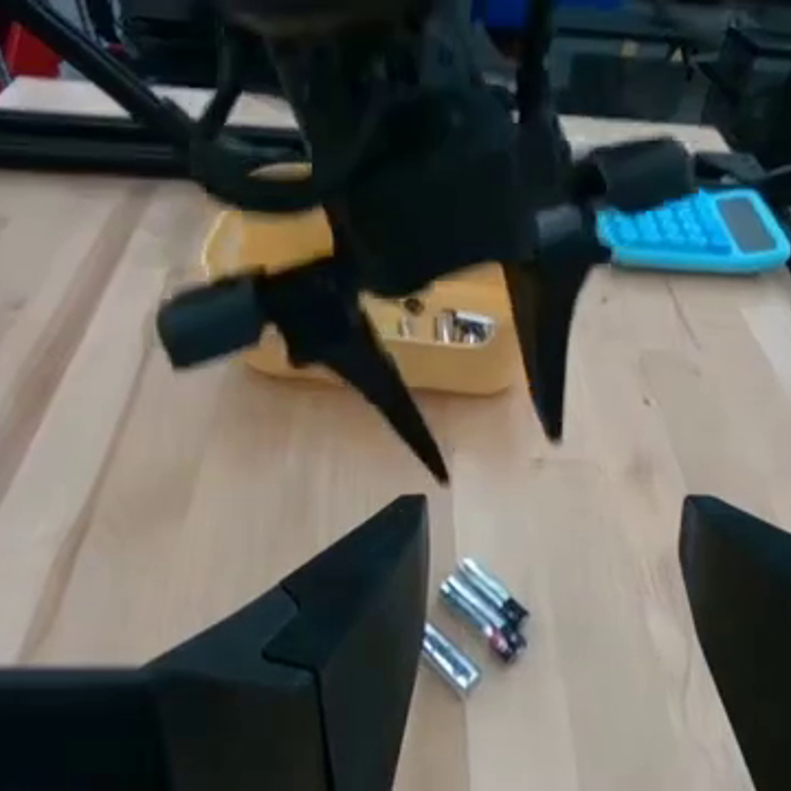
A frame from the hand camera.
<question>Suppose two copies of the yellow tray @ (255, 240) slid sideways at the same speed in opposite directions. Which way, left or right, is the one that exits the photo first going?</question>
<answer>left</answer>
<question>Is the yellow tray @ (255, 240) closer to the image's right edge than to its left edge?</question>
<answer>no</answer>
